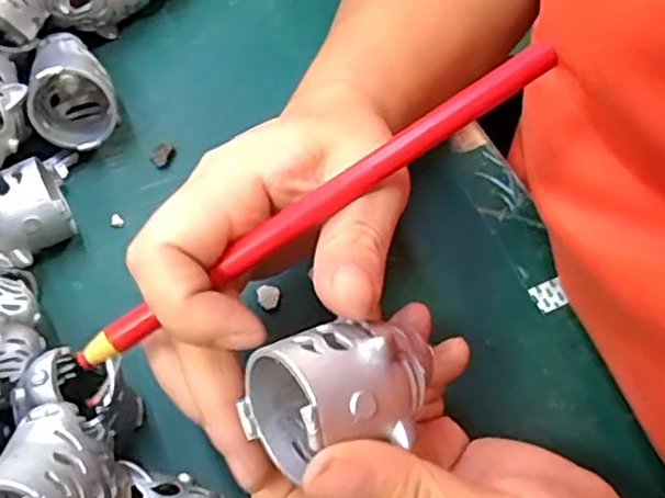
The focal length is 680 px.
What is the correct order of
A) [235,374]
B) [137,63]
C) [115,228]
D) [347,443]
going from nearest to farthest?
[347,443] < [235,374] < [115,228] < [137,63]

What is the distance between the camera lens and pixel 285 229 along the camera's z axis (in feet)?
0.651

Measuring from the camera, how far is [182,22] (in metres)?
0.372

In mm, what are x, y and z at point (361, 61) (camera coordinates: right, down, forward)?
(11, -73, 264)

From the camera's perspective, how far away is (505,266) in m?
0.305

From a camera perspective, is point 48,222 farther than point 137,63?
No

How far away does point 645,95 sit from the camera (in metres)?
0.213

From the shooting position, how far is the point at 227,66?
359 millimetres

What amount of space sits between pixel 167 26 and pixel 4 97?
10.8cm

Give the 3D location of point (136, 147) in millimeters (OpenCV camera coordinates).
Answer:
(-97, -50, 336)

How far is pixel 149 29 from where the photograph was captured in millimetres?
371

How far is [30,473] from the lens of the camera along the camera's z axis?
19.2cm

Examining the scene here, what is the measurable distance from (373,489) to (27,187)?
206mm

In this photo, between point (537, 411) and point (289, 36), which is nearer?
point (537, 411)

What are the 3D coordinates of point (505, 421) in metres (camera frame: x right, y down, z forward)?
(0.070, 0.070, 0.274)

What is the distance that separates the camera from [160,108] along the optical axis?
1.135 feet

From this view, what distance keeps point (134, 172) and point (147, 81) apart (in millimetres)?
56

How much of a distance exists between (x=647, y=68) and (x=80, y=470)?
8.27 inches

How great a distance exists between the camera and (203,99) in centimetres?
35.0

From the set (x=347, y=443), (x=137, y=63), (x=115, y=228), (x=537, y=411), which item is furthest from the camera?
(x=137, y=63)

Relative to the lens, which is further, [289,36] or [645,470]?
[289,36]

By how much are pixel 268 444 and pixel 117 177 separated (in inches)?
7.34

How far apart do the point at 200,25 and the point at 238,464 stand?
10.19 inches
